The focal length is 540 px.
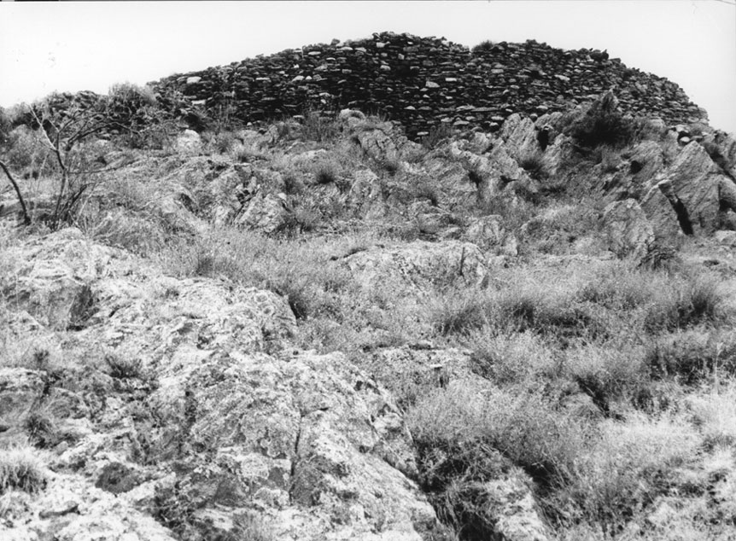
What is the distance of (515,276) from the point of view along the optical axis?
643 cm

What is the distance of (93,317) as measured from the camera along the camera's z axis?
3.80m

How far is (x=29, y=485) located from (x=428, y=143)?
10106 millimetres

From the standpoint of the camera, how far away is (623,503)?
3006 mm

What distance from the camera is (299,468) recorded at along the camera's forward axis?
9.23 ft

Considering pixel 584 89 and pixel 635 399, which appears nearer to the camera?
pixel 635 399

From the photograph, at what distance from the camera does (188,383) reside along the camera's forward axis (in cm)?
311

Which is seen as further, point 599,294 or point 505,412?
point 599,294

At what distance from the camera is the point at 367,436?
10.5 feet

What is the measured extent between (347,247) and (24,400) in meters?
4.34

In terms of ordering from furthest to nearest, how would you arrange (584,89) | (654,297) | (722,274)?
(584,89), (722,274), (654,297)

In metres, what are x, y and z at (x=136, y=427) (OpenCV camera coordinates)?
(-1.22, 0.82, 2.82)

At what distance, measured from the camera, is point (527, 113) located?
478 inches

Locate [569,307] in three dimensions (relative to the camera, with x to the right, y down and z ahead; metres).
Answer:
(2.04, 0.38, 5.45)

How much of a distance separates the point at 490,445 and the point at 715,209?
744 centimetres

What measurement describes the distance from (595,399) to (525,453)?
3.48 ft

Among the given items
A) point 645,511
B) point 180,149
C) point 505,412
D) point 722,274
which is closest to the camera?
point 645,511

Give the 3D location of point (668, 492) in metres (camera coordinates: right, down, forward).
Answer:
(1.69, 1.25, 3.02)

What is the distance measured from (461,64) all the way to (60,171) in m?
9.35

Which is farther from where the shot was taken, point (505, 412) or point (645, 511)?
point (505, 412)

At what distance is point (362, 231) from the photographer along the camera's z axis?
7.78m

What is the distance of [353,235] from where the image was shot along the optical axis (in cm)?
756

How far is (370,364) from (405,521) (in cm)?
157
